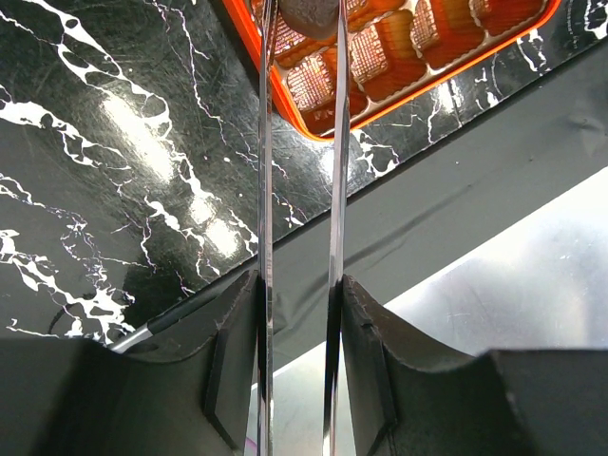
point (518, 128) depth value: 32.3 centimeters
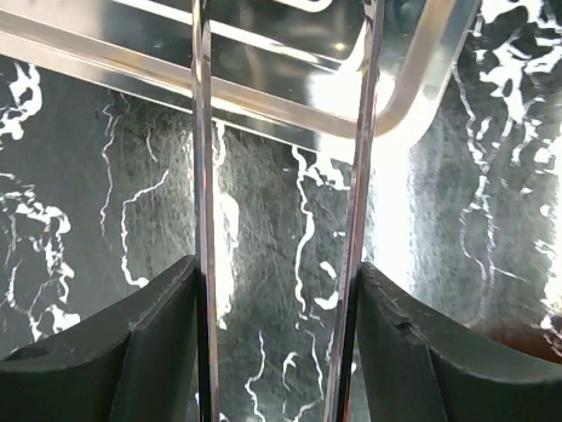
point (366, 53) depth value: 23.4 centimeters
